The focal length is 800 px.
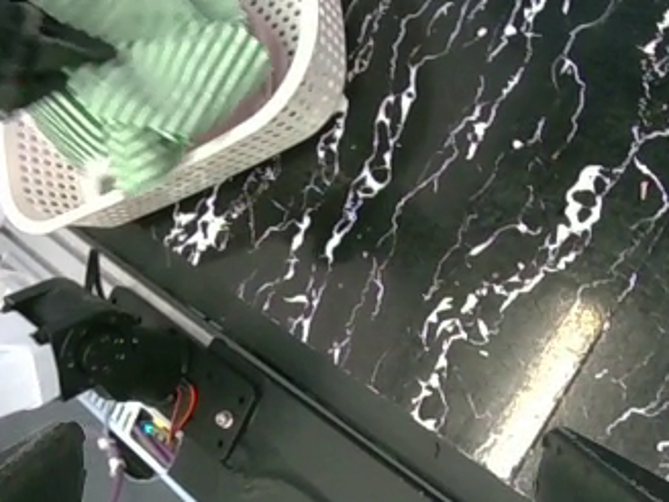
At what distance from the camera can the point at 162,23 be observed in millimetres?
555

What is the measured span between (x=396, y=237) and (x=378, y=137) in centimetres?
8.1

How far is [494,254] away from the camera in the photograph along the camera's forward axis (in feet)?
1.774

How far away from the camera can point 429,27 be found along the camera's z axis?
608mm

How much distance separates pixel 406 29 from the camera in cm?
61.9

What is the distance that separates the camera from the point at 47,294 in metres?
0.583

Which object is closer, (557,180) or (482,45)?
(557,180)

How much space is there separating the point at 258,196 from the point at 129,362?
172 mm

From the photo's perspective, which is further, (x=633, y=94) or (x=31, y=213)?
(x=31, y=213)

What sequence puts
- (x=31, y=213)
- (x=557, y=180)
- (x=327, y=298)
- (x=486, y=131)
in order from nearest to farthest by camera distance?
(x=557, y=180)
(x=486, y=131)
(x=327, y=298)
(x=31, y=213)

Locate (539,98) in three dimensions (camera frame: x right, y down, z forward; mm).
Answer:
(136, -100, 547)

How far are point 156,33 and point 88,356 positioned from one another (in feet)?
0.748

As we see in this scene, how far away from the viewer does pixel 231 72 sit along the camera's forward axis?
1.846 feet

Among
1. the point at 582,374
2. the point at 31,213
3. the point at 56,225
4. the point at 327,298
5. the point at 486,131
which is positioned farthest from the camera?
the point at 31,213

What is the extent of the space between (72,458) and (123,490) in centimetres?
58.7

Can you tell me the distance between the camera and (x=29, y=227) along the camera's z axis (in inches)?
27.09

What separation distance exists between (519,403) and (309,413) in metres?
0.163

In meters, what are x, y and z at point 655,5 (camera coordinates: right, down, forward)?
(0.199, -0.151, 0.518)

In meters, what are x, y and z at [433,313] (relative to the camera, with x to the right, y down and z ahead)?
(0.068, 0.044, 0.557)

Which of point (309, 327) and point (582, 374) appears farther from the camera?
point (309, 327)

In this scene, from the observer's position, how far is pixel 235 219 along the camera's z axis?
0.675m

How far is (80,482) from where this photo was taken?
14.4cm

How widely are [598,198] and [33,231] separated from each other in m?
0.459
